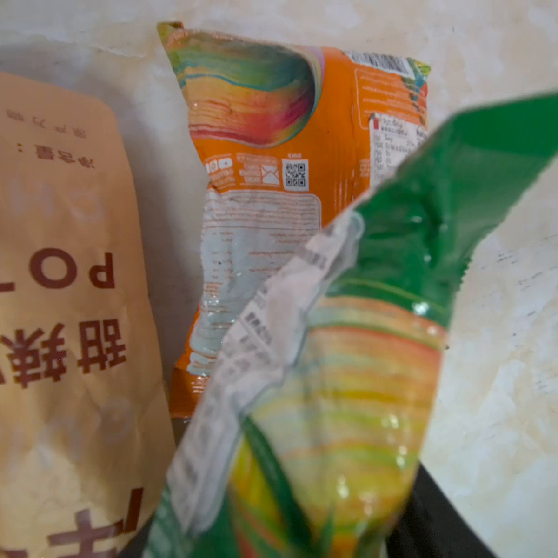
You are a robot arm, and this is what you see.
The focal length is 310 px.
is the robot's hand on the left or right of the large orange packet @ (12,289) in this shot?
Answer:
right
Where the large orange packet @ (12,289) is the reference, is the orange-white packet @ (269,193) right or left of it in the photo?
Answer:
right
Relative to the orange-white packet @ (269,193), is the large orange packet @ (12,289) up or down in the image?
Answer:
down
